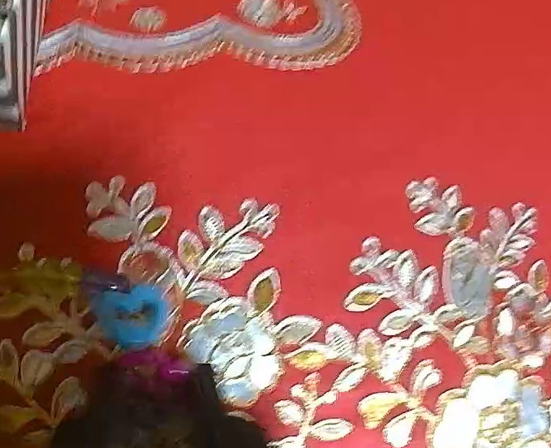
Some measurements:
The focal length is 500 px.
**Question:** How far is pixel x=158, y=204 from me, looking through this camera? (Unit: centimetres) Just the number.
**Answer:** 14.4

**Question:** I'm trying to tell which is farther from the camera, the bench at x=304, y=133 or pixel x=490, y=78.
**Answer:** pixel x=490, y=78

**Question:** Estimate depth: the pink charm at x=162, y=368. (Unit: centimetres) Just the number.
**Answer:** 12.7

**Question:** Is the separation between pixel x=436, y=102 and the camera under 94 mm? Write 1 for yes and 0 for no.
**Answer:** 0

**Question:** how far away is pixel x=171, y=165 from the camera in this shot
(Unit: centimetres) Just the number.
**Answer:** 15.0

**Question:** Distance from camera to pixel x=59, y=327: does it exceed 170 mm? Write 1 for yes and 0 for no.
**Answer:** 0

